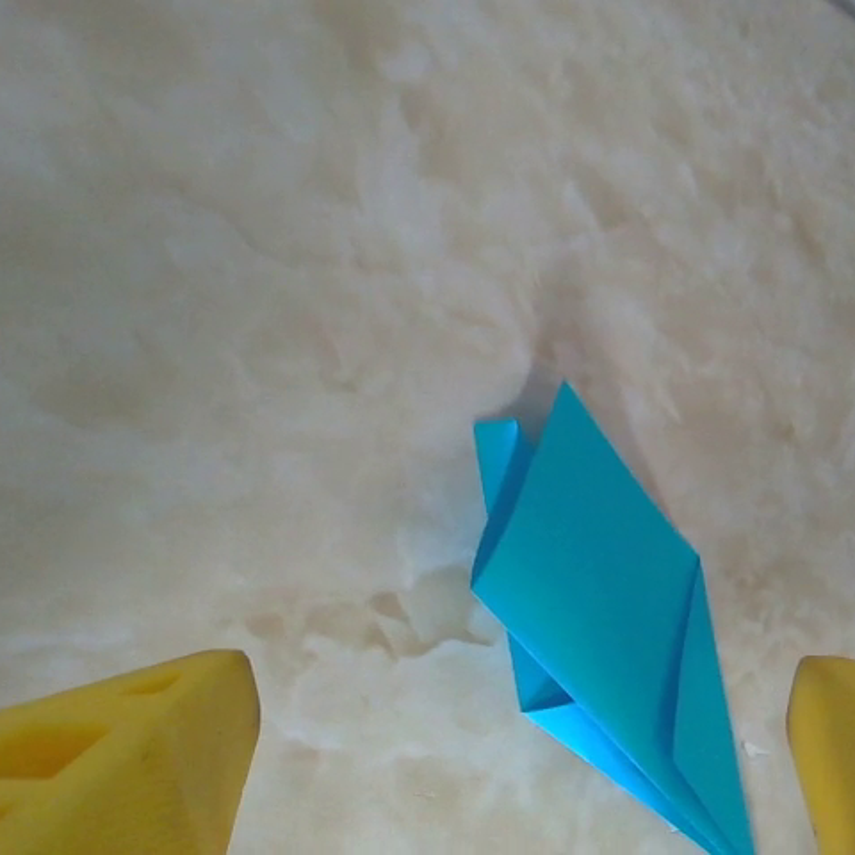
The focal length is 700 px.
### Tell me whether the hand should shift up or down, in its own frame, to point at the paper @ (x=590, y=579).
You'd move down.

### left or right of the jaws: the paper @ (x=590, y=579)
Going by the photo, right.

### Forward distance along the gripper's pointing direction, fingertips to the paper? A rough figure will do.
Close to 117 mm.

